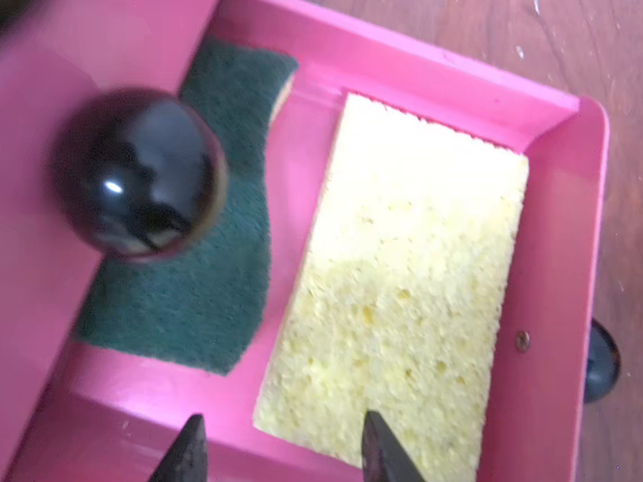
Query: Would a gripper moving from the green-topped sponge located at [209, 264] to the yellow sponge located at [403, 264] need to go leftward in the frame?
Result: No
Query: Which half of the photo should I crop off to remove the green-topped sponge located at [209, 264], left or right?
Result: Left
